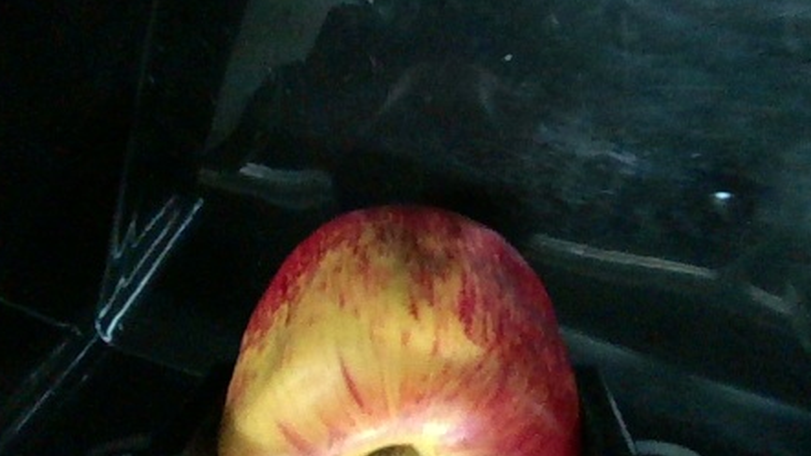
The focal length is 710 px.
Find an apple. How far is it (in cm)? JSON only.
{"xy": [401, 398], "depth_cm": 11.8}
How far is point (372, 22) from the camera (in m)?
0.166
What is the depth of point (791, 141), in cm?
16.9
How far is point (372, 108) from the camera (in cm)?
17.6
